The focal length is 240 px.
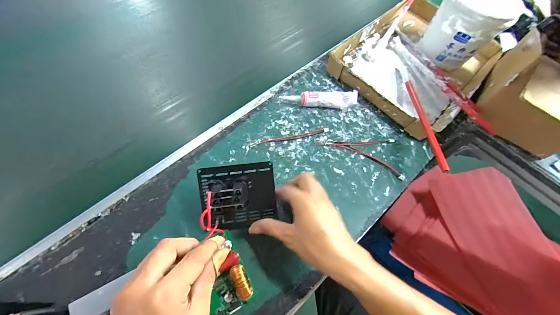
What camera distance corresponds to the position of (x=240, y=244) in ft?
1.103

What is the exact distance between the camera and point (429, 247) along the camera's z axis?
0.776 metres

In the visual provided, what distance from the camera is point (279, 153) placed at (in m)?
0.399

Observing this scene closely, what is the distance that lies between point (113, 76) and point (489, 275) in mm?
1408

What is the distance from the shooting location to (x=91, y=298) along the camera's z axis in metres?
0.264

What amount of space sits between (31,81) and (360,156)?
1012mm

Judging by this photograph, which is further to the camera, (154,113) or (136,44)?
(154,113)

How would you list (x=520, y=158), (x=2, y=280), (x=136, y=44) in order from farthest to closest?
(x=136, y=44) → (x=520, y=158) → (x=2, y=280)

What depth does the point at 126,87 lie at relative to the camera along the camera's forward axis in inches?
38.45

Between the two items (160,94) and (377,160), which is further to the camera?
(160,94)

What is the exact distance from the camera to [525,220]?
2.601 ft

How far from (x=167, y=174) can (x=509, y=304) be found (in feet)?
3.003

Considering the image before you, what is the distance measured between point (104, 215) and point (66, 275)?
0.260 ft

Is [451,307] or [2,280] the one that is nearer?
[2,280]

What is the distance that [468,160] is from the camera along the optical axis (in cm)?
51.5

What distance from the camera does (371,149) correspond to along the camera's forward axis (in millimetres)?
414

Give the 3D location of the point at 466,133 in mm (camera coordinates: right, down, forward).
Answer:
(376, -49, 493)

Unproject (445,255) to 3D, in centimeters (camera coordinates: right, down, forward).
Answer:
(50.9, 30.2, 75.0)

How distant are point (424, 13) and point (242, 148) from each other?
0.567 meters

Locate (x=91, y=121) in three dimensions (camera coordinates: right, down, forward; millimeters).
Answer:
(-718, -137, 930)

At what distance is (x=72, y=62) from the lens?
839mm

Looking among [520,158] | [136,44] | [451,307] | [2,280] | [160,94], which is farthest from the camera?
[160,94]

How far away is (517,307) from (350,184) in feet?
2.247
